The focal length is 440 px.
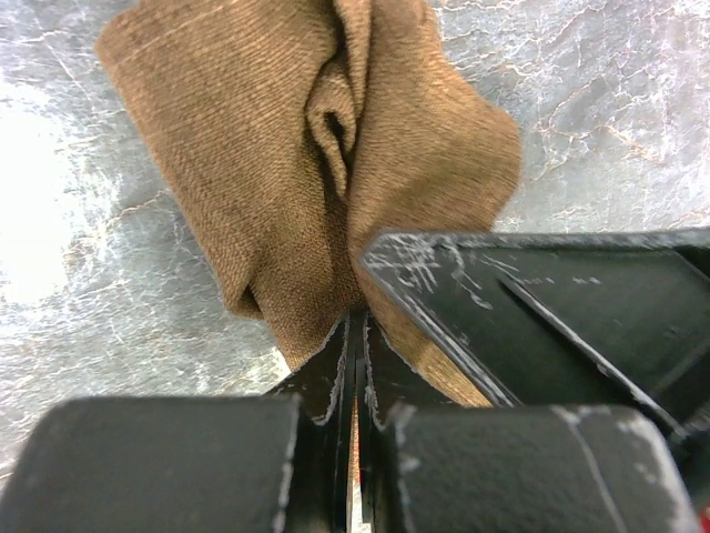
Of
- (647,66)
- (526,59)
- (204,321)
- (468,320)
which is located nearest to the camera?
(468,320)

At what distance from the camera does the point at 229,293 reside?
4.74 inches

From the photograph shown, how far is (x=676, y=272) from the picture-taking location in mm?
101

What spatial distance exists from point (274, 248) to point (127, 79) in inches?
2.08

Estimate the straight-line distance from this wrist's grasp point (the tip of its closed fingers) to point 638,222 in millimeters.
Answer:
157

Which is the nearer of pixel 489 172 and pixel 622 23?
pixel 489 172

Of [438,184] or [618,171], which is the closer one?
[438,184]

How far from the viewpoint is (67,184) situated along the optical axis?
0.108 metres

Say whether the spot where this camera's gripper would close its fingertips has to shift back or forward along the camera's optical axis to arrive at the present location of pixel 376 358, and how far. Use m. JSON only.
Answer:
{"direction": "back", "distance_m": 0.047}

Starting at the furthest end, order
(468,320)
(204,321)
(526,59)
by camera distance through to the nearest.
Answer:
(526,59), (204,321), (468,320)

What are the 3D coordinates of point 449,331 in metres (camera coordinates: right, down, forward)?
(0.023, 0.016, 0.111)

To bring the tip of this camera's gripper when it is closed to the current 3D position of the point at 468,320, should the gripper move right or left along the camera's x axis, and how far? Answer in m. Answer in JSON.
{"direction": "right", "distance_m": 0.029}

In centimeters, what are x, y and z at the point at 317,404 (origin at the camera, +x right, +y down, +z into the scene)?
(-0.7, 2.3, 7.5)

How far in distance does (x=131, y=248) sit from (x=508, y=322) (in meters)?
0.102

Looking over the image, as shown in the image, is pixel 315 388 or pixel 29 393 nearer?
pixel 315 388

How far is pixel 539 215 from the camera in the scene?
0.597 ft

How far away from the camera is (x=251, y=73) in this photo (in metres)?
0.102

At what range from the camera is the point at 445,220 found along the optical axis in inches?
4.81

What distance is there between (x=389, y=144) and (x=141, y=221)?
0.071 m

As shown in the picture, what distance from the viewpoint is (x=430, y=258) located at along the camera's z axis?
115 mm

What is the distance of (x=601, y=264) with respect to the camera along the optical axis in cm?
10.6

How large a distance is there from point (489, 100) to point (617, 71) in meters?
0.066

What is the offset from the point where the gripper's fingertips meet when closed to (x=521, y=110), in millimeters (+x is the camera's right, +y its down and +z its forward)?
(62, -77, 12)

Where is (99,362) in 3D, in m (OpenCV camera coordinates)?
(-0.076, 0.027, 0.125)

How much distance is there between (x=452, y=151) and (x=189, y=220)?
0.233ft

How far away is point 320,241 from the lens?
0.129 m

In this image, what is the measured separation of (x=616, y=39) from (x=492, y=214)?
0.359ft
